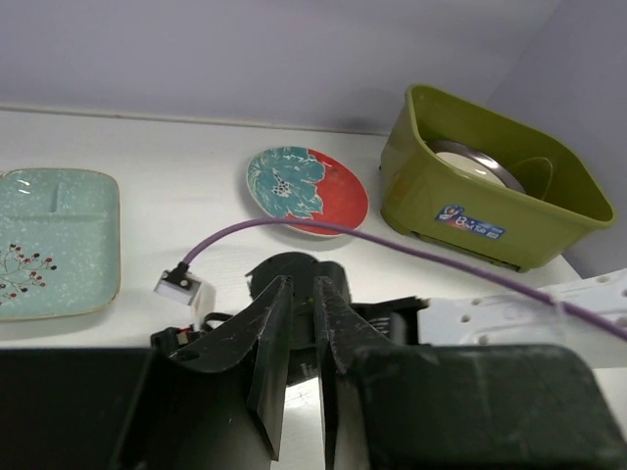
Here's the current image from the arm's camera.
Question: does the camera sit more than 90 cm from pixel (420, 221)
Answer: No

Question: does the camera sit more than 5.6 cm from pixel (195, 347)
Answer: Yes

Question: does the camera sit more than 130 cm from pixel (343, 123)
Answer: No

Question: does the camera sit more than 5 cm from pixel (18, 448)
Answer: No

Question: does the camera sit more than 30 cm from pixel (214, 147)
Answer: Yes

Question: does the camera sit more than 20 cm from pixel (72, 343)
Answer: Yes

